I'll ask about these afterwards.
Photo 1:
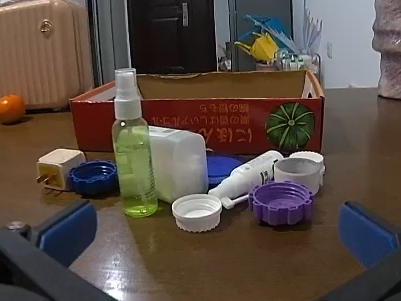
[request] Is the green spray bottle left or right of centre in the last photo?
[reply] left
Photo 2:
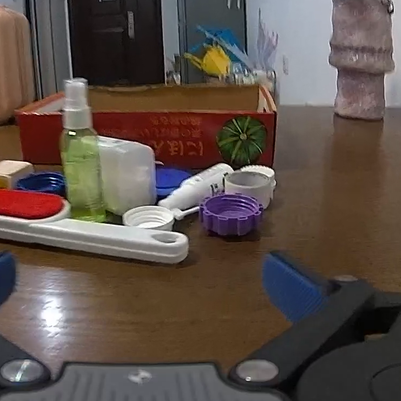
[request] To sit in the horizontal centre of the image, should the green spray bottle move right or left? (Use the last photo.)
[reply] right
